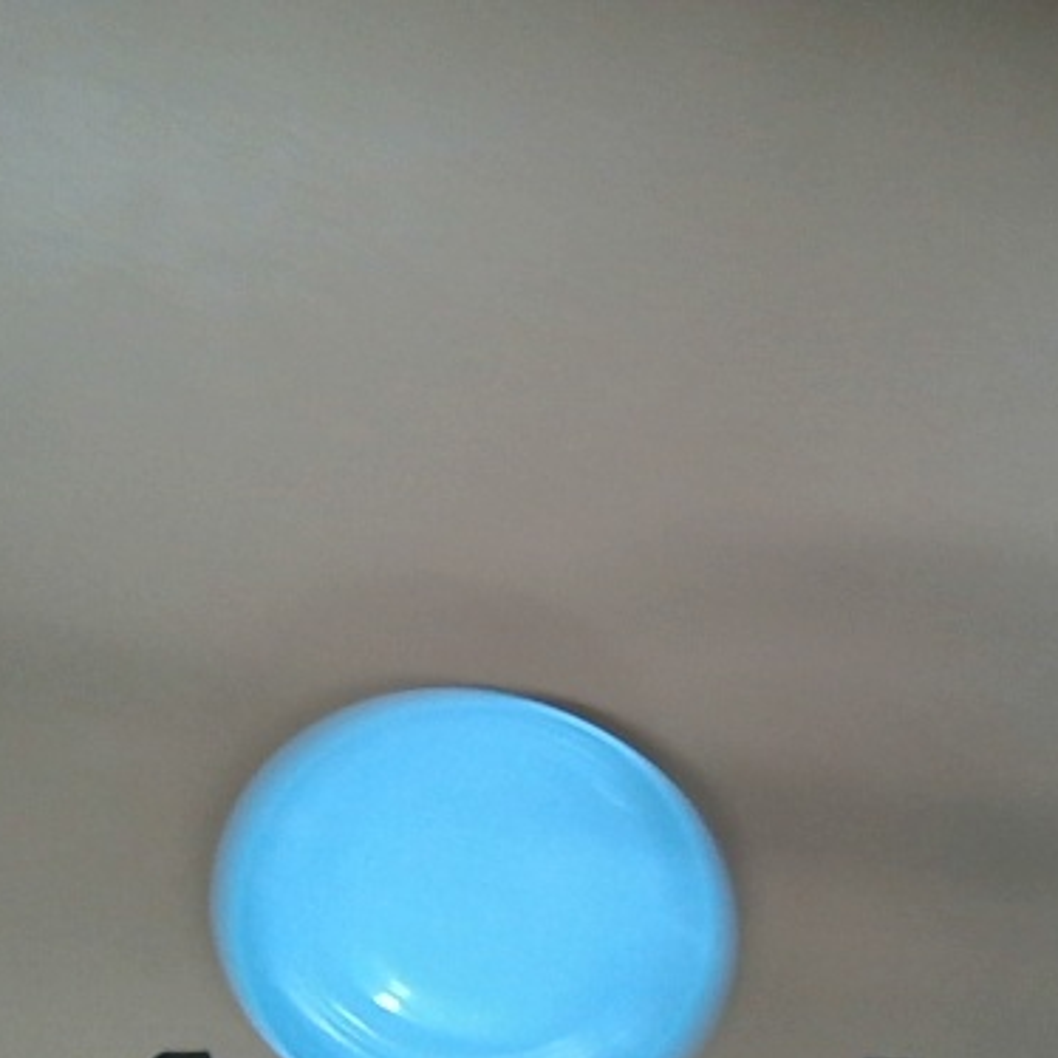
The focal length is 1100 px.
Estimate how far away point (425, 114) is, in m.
0.372
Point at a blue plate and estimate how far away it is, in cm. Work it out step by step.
Location: (473, 903)
Edges: (216, 916), (734, 916)
Apparent size = 734 - 216 = 518 px
Real size: about 20.6 cm
Distance = focal length * real size / apparent size = 1100 * 20.6 / 518 = 43.7 cm
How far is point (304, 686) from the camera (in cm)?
42.8
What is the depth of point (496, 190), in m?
0.379
